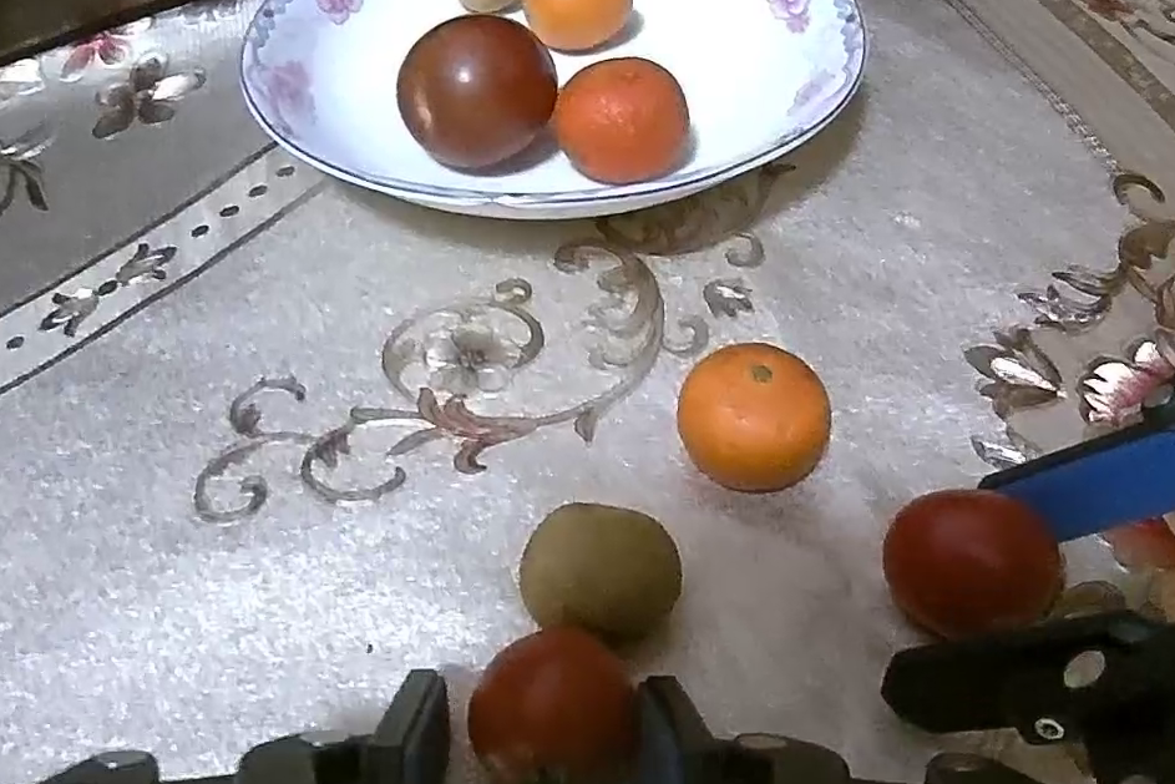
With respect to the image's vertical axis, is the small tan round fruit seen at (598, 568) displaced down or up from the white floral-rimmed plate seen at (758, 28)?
down
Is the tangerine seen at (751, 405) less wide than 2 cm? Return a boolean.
false
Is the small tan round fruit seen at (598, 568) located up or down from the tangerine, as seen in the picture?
down
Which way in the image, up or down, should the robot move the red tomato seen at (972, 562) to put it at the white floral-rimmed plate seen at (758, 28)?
up
